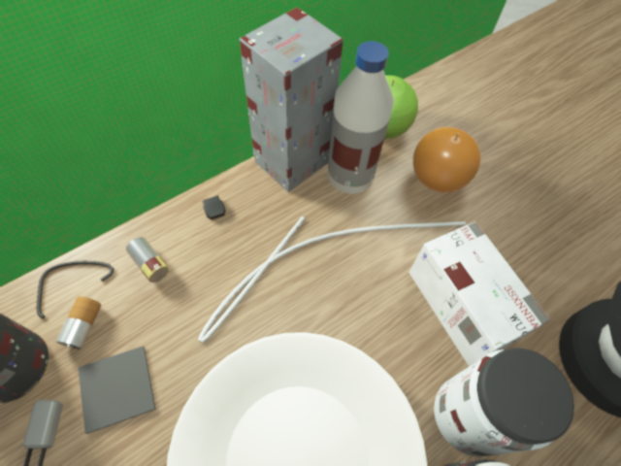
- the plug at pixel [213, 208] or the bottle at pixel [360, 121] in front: bottle
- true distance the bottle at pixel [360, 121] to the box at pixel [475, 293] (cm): 21.0
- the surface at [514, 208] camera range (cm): 57.5
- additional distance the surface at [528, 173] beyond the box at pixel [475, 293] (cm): 16.8
